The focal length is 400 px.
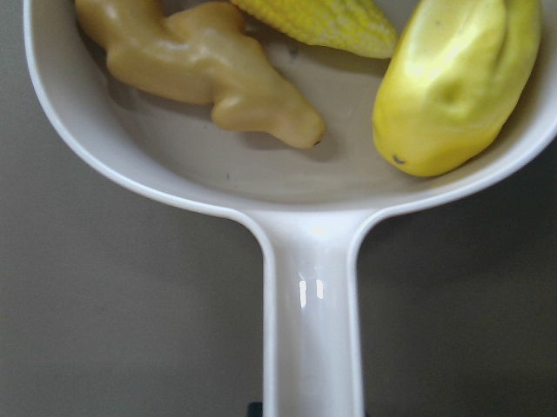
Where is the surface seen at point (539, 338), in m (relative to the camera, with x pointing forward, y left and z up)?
(0.214, -0.138, -0.068)

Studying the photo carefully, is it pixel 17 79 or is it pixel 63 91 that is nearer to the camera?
pixel 63 91

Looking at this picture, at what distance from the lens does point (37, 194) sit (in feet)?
0.714

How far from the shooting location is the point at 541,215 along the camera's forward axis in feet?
0.694

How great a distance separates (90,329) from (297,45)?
0.186 m

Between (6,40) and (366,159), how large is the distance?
0.201 meters

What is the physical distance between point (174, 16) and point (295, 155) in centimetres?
8.3

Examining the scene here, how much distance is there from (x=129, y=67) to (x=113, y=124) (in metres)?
0.029

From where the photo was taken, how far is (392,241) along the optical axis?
0.701 ft

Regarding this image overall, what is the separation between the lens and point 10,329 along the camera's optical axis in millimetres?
221

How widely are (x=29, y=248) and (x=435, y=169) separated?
8.32 inches

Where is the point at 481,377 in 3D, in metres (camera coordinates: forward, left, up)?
(0.215, -0.108, -0.089)

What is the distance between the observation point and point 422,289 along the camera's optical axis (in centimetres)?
21.4

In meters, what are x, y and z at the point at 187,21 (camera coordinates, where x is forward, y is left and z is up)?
(0.171, 0.039, 0.080)

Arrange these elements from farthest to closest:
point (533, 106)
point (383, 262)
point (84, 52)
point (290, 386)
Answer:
point (383, 262) > point (84, 52) > point (533, 106) > point (290, 386)

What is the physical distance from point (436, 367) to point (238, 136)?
0.526 ft

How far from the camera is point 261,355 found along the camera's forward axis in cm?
21.8

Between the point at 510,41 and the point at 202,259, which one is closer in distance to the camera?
the point at 510,41

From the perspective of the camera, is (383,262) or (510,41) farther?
(383,262)

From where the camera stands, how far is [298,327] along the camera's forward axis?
143 mm

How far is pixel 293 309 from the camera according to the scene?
145 mm

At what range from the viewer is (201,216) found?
215 millimetres

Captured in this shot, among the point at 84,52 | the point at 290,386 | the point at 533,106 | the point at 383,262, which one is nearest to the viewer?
the point at 290,386
